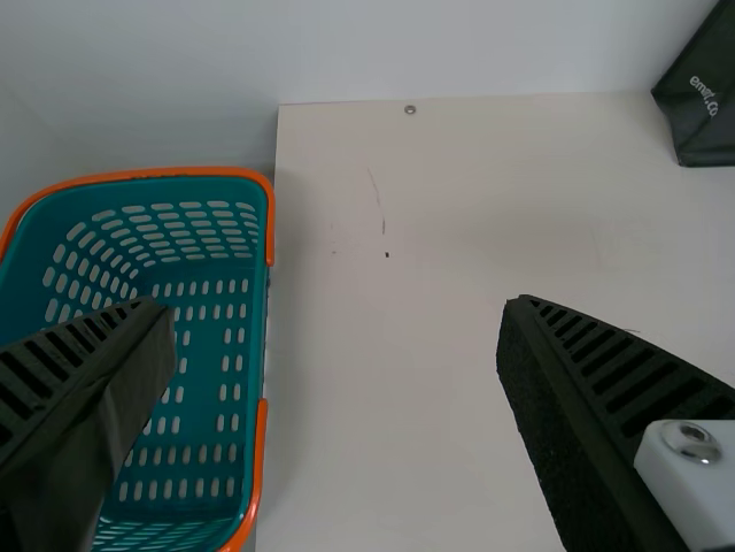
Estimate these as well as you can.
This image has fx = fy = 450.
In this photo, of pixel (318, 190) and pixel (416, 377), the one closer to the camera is pixel (416, 377).
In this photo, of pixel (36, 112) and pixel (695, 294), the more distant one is pixel (36, 112).
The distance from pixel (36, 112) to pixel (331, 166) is 0.40 m.
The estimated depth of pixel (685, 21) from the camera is 0.50 m.
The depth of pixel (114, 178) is 0.48 m.
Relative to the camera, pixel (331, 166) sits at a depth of 0.54 m.
